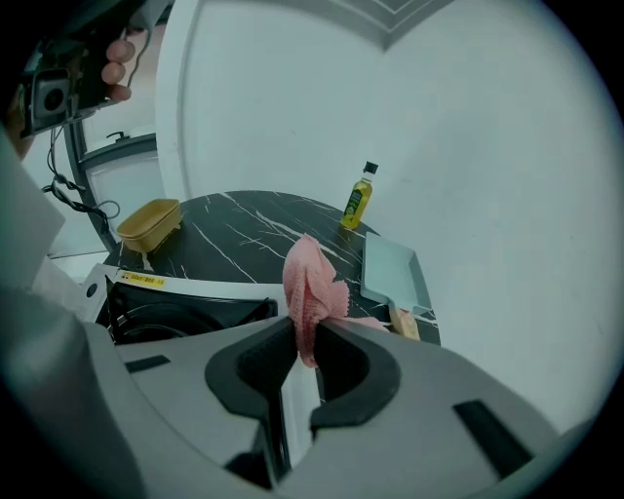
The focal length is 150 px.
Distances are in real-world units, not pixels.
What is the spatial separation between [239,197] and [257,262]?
1.043 feet

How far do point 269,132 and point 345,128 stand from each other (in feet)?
1.28

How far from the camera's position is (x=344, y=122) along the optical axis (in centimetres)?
62.3

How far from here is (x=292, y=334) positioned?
0.308 ft

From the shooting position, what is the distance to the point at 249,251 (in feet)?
1.01

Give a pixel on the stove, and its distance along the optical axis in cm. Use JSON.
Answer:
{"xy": [180, 287], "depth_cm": 13.6}

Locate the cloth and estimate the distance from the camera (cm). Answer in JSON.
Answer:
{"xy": [310, 282], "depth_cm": 10.2}

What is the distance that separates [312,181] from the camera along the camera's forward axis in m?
0.77

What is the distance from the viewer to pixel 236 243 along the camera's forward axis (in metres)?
0.32

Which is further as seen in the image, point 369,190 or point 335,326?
point 369,190

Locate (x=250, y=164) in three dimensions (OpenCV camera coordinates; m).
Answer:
(-0.292, -0.402, 0.644)

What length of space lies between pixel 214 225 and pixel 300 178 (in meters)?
0.54

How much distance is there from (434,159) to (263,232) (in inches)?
25.81

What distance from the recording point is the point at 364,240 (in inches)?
17.21

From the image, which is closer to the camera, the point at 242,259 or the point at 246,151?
the point at 242,259

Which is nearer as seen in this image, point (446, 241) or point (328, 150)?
point (446, 241)

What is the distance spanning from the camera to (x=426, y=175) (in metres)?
0.45

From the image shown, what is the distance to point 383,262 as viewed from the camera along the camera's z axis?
0.37 m

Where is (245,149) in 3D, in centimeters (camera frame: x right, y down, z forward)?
(-30.7, -45.9, 59.8)
